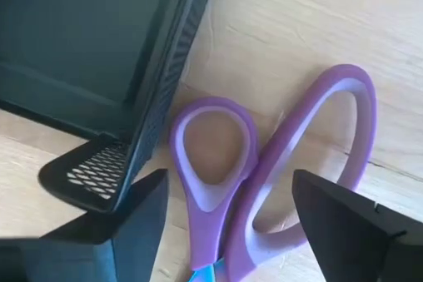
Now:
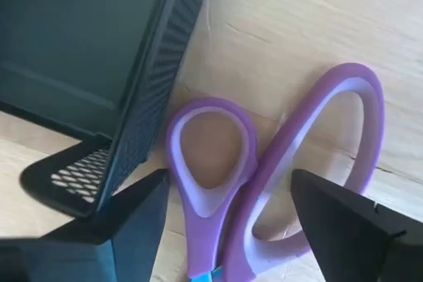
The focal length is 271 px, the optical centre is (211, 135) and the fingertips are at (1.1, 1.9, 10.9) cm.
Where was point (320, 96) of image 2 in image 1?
[316, 96]
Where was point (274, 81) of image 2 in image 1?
[273, 80]
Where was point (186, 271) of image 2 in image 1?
[189, 263]
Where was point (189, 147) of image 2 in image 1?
[192, 145]
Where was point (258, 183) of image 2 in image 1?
[258, 179]
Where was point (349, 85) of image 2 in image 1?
[344, 85]
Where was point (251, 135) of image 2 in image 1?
[252, 133]
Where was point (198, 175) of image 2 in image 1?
[201, 172]
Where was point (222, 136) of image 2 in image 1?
[223, 133]
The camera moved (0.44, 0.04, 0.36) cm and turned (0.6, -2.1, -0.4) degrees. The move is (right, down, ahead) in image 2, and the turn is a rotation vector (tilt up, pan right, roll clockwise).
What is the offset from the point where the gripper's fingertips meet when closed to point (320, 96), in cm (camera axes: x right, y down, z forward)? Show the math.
Match in image 1: (316, 96)
Lens distortion: small
Without the rotation = (316, 96) rotated by (-0.6, 2.1, 0.4) degrees = (328, 99)
Parallax in x = 328 - 320 = 8 px, too small to triangulate
Depth by eye ≈ 9.2 cm
Right of the camera = (x - centre x) * depth / focal length = (320 - 211) * 9.2 / 271 = 3.7 cm
Down from the camera = (y - centre y) * depth / focal length = (96 - 135) * 9.2 / 271 = -1.3 cm
From the fingertips = (right, down, depth) - fingertips = (3.7, -1.3, 9.2) - (1.1, 1.9, 10.9) = (2.6, -3.2, -1.7) cm
Would the fingertips close on that exact spot? no
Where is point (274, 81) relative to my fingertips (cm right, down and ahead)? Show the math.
Match in image 1: (273, 80)
Lens distortion: small
Without the rotation = (273, 80) rotated by (-0.6, 2.1, 0.4) degrees = (284, 83)
Parallax in x = 284 - 274 = 10 px
Pixels from centre = 284 - 211 = 73 px
Depth = (focal length * move right - pixels from centre * move ahead) / parallax = (271 * 0.44 - 73 * 0.36) / 10 = (119.24 - 26.28) / 10 = 92.96 / 10 = 9.3 cm
Right of the camera = (x - centre x) * depth / focal length = (274 - 211) * 9.3 / 271 = 2.2 cm
Down from the camera = (y - centre y) * depth / focal length = (81 - 135) * 9.3 / 271 = -1.9 cm
From the fingertips = (right, down, depth) - fingertips = (2.2, -1.9, 9.3) - (1.1, 1.9, 10.9) = (1.1, -3.8, -1.6) cm
Would the fingertips close on that exact spot? no
